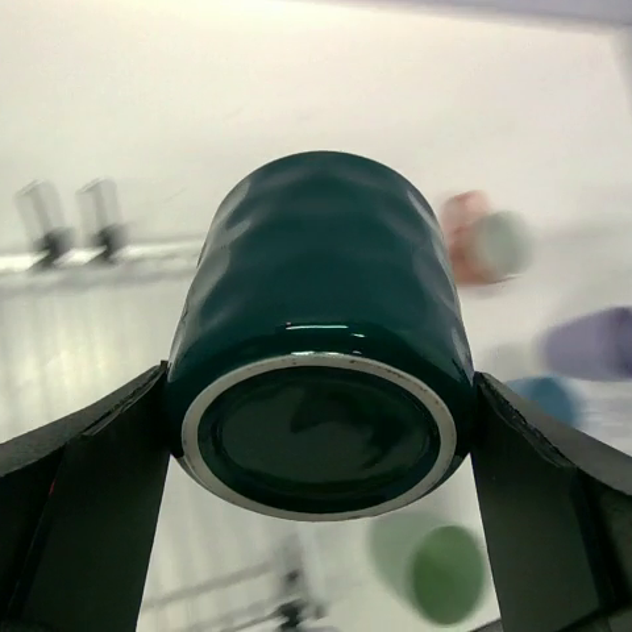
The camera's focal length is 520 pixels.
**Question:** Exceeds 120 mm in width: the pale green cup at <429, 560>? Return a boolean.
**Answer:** False

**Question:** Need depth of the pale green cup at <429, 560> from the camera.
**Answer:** 44.2 cm

